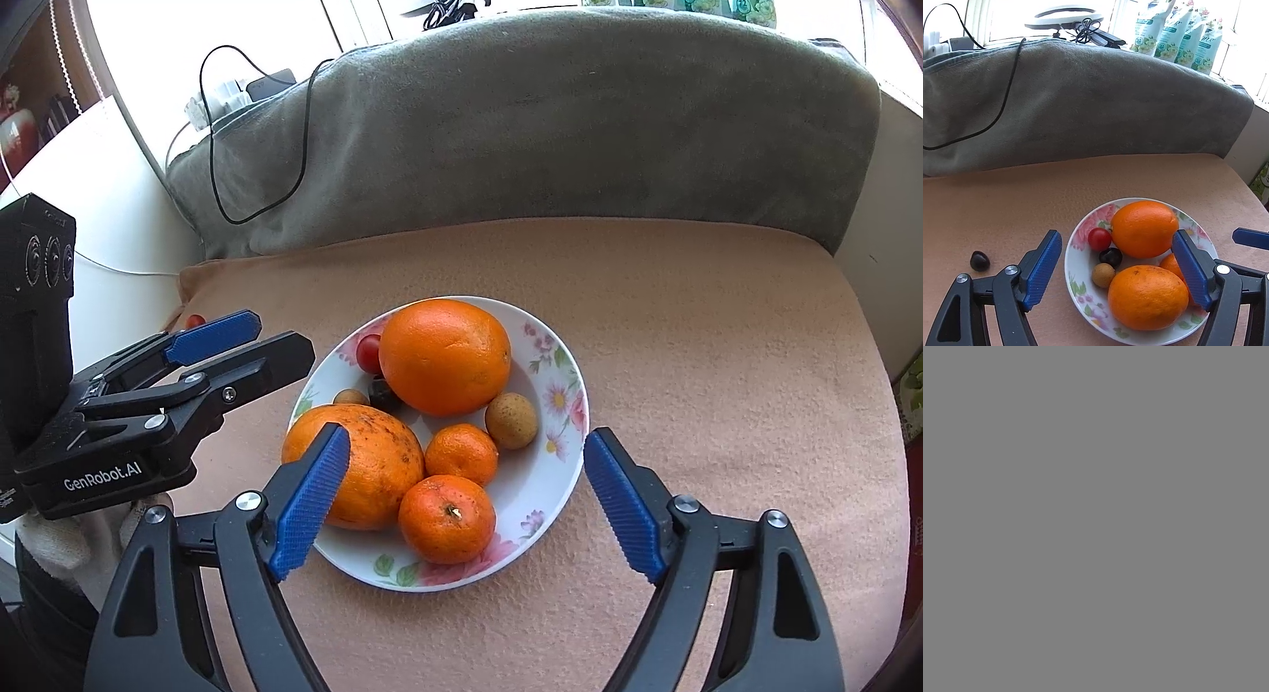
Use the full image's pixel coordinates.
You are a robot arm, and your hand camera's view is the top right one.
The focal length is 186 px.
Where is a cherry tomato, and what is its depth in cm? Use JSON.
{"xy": [1099, 239], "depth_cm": 18.5}
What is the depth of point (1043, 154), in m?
0.253
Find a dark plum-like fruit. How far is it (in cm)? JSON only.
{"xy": [1110, 256], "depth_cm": 18.6}
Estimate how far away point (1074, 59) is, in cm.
18.6
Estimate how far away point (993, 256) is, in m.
0.171
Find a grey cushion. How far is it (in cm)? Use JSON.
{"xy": [1060, 103], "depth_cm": 21.0}
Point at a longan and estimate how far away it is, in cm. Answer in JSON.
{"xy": [1104, 274], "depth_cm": 16.1}
